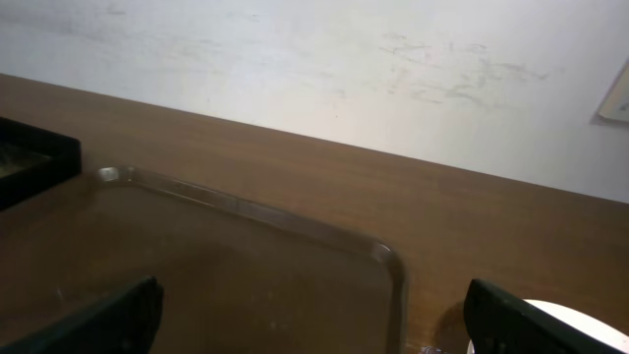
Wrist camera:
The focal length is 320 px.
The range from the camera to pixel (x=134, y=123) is 59.0 cm.
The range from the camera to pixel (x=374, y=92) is 57.7 cm.
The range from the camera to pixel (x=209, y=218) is 38.2 cm.
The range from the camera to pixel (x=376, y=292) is 31.7 cm.
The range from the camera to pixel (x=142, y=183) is 42.5 cm.
